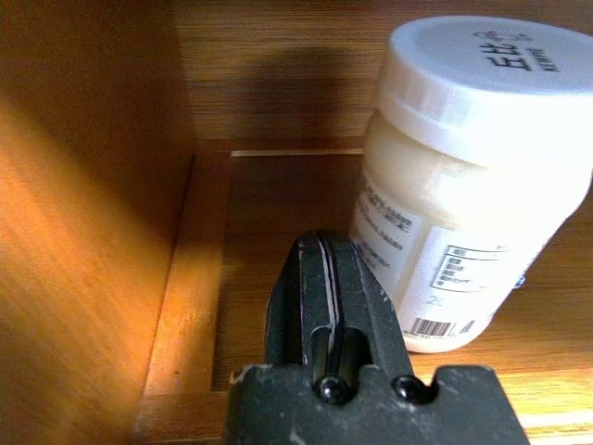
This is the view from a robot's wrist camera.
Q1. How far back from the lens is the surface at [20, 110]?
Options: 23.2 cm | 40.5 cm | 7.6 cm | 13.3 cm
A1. 7.6 cm

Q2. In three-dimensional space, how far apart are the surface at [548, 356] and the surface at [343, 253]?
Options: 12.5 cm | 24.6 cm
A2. 12.5 cm

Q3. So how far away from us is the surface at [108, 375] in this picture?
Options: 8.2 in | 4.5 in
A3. 4.5 in

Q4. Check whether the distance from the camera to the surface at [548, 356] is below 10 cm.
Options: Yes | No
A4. No

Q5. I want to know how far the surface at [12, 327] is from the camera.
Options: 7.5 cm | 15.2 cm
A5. 7.5 cm

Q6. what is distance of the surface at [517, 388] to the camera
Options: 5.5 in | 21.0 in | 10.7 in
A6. 5.5 in

